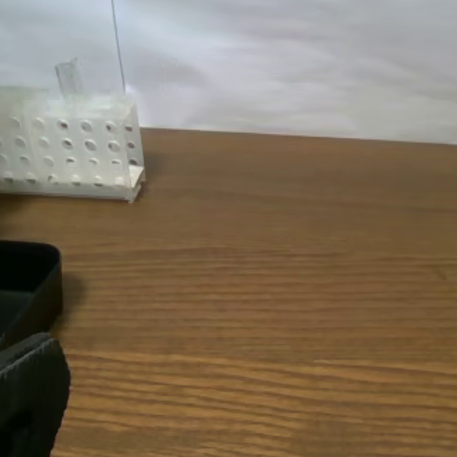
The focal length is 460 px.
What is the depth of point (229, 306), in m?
0.348
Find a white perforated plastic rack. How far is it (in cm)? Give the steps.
Location: (62, 150)
Edges: (45, 100), (45, 193)
Span in the image = 193 - 100 = 93 px
Actual span: about 9.3 cm
Depth = focal length * actual span / span in the image = 460 * 9.3 / 93 = 46.0 cm
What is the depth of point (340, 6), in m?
0.536
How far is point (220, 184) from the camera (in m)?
0.503
